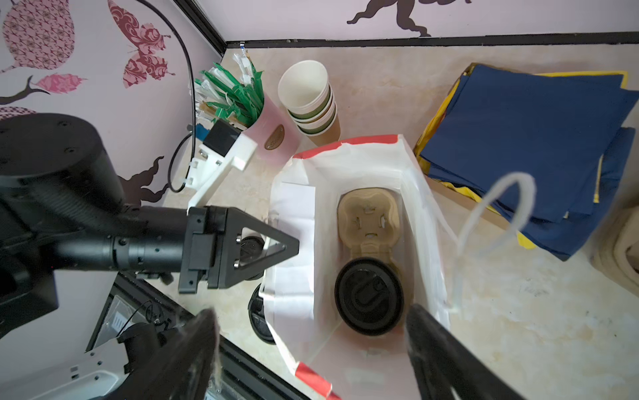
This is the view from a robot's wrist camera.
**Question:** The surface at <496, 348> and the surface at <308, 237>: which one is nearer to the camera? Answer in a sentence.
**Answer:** The nearer to the camera, of the surface at <496, 348> and the surface at <308, 237>, is the surface at <308, 237>.

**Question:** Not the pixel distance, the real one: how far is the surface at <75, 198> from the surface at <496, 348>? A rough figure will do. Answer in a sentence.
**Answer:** The surface at <75, 198> and the surface at <496, 348> are 52 centimeters apart.

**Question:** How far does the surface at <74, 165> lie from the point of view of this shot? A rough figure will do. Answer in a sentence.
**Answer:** From the viewpoint of this photo, the surface at <74, 165> is 14 centimeters away.

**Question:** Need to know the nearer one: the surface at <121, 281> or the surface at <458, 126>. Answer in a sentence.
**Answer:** When the surface at <121, 281> and the surface at <458, 126> are compared by distance to the camera, the closer is the surface at <458, 126>.

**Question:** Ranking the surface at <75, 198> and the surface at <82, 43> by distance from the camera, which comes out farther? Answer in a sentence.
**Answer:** Between the surface at <75, 198> and the surface at <82, 43>, the object deeper in the scene is the surface at <82, 43>.

